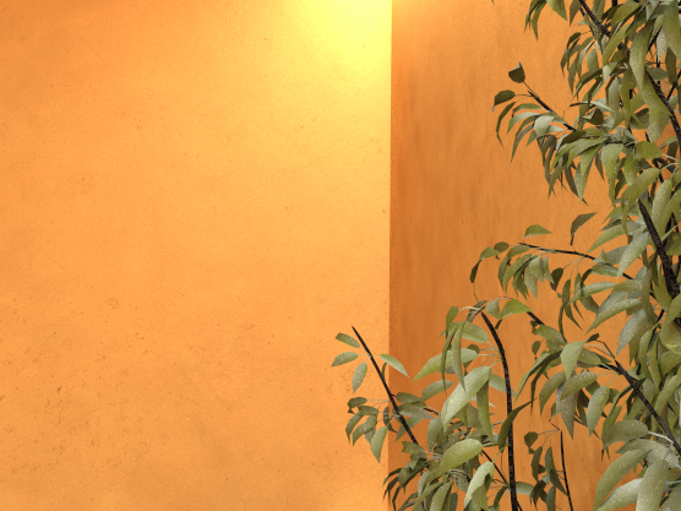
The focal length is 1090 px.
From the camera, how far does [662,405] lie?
3.42ft

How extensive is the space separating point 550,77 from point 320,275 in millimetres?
2323

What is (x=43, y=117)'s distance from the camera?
4.60m

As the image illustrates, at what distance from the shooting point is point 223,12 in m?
4.68

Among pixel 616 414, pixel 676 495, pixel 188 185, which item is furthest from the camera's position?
pixel 188 185

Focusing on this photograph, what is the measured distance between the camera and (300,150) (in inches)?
187

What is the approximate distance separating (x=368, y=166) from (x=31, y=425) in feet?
5.82

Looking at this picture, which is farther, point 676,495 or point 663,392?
point 663,392

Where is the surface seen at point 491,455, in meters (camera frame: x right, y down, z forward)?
(0.44, 0.58, 3.16)

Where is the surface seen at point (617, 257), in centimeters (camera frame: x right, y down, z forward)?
(45, 0, 172)

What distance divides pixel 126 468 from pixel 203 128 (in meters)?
1.47

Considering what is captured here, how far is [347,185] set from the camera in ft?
15.7

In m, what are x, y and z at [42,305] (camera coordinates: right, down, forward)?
(-1.22, 0.20, 4.65)

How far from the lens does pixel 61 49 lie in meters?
4.60

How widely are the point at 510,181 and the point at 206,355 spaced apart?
84.9 inches

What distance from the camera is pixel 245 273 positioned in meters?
4.75

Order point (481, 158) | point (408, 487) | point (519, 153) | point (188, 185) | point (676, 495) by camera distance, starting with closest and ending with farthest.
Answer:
point (676, 495) → point (519, 153) → point (481, 158) → point (408, 487) → point (188, 185)

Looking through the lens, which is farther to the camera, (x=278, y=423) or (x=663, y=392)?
(x=278, y=423)

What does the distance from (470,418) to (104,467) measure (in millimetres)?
3661

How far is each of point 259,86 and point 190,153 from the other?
0.41m

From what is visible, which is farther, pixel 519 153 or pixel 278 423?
pixel 278 423

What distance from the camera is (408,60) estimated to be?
4.39 meters

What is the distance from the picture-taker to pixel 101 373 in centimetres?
469
